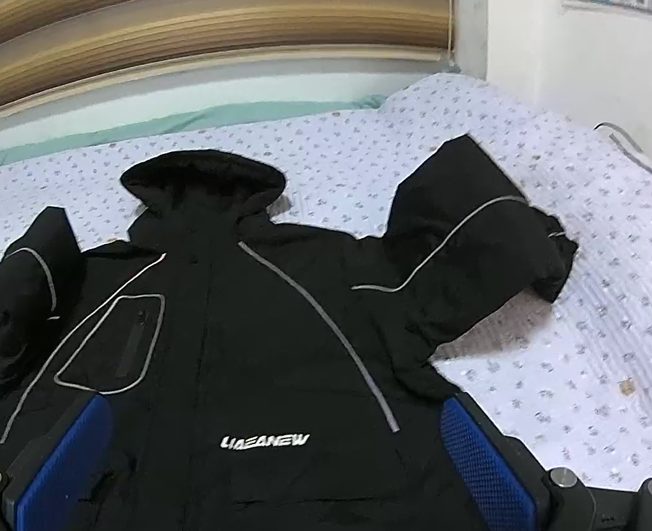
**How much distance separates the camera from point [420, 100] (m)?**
0.90 metres

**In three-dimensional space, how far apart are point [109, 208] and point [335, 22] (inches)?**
30 inches

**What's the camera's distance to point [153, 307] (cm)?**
46 centimetres

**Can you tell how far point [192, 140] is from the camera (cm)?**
91 centimetres

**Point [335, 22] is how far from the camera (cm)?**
94 centimetres

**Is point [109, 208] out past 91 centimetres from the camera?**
no

